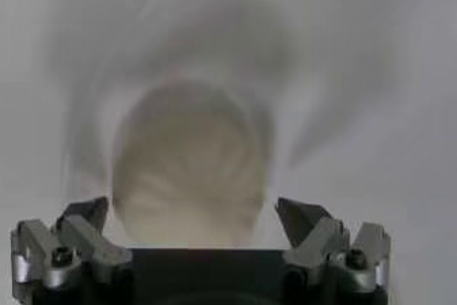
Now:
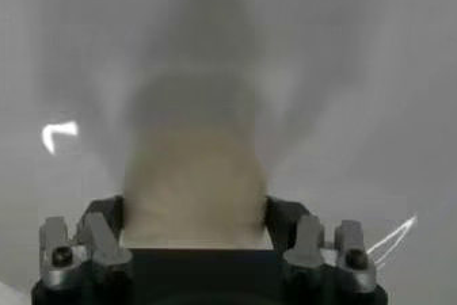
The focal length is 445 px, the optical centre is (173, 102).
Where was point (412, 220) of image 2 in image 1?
out of view
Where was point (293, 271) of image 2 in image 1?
on the gripper
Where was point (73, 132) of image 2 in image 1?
hidden
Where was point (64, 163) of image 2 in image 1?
out of view
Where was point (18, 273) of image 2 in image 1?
out of view
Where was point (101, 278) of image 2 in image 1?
on the gripper
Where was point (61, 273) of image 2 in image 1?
on the gripper
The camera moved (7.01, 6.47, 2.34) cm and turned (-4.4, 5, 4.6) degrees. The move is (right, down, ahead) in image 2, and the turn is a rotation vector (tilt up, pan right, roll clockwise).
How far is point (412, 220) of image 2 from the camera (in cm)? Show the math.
In image 1: out of view, so can't triangulate
Estimated depth ≈ 27.2 cm
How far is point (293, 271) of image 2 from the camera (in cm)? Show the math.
In image 1: it moves with the camera, so can't triangulate
Estimated depth ≈ 14.8 cm
